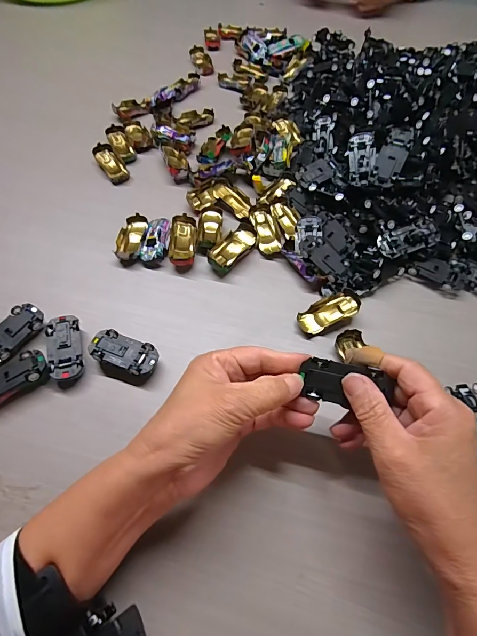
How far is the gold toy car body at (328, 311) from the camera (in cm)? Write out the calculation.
Edges: (298, 328), (358, 297)
Real size ≈ 6.9 cm
Apparent size = sqrt((358 - 298)^2 + (328 - 297)^2) = 68 px
Focal length ≈ 360 px
Depth = focal length * real size / apparent size = 360 * 6.9 / 68 = 36.5 cm
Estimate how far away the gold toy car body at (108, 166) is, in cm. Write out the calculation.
Edges: (97, 145), (125, 182)
Real size ≈ 6.4 cm
Apparent size = sqrt((125 - 97)^2 + (182 - 145)^2) = 46 px
Depth = focal length * real size / apparent size = 360 * 6.4 / 46 = 50.1 cm
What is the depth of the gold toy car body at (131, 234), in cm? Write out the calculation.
Edges: (138, 213), (122, 261)
Real size ≈ 5.8 cm
Apparent size = sqrt((138 - 122)^2 + (261 - 213)^2) = 51 px
Depth = focal length * real size / apparent size = 360 * 5.8 / 51 = 40.9 cm
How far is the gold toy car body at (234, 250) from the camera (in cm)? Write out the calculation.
Edges: (211, 268), (253, 229)
Real size ≈ 6.5 cm
Apparent size = sqrt((253 - 211)^2 + (268 - 229)^2) = 57 px
Depth = focal length * real size / apparent size = 360 * 6.5 / 57 = 41.1 cm
